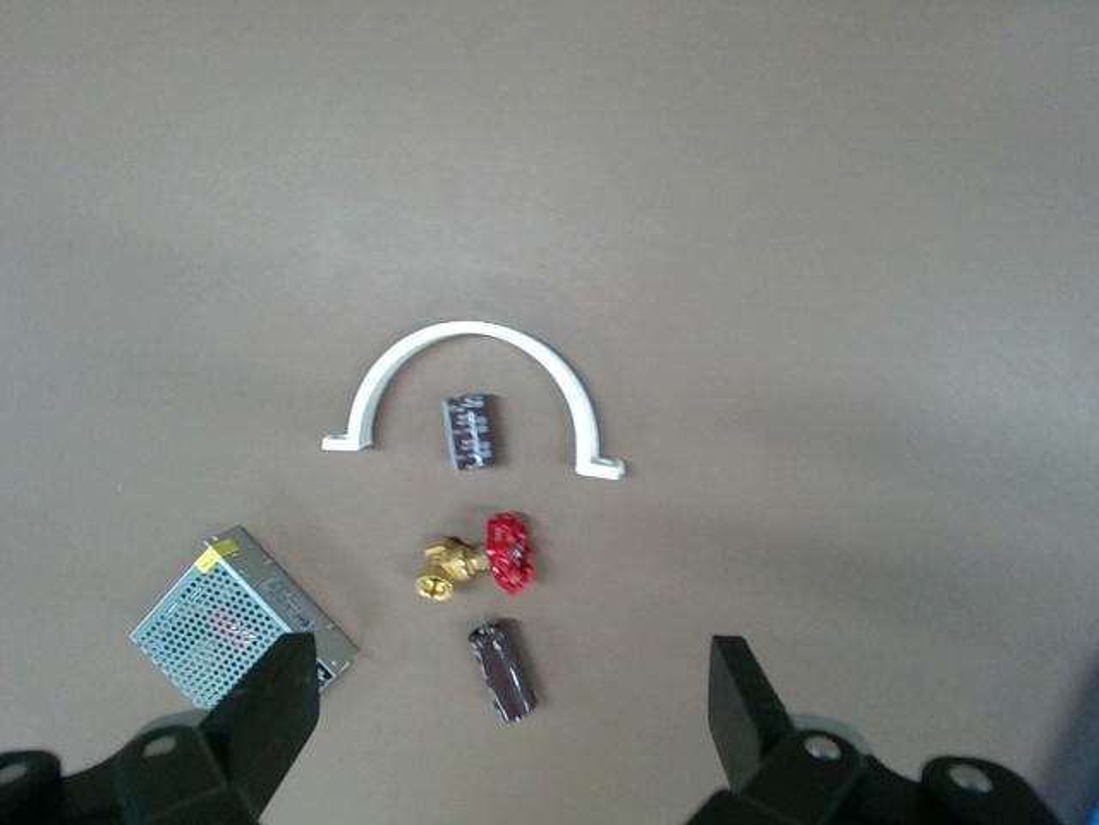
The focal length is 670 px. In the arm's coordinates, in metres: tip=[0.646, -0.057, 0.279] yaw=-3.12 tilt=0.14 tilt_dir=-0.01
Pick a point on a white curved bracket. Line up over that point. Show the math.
White curved bracket: pixel (593, 464)
Going straight down, the gripper lands at: (600, 477)
Gap right in the image ≈ -0.002 m
Gap up in the image ≈ 0.012 m
Image right, in the arm's axes = (cos(yaw), sin(yaw)) = (cos(-3.12), sin(-3.12)) = (-1.000, -0.022)
Image up, in the arm's axes = (-sin(yaw), cos(yaw)) = (0.022, -1.000)
Move = gap right × image right + gap up × image up = -0.002 × (-1.000, -0.022) + 0.012 × (0.022, -1.000) = (0.002, -0.012) m
Target = tip + move = (0.646, -0.057) + (0.002, -0.012) = (0.648, -0.069) m
Length of the move = √(0.002² + (-0.012)²) = 0.012 m
Lined up before moving (within 0.02 m)? 0.012 < 0.02, so yes
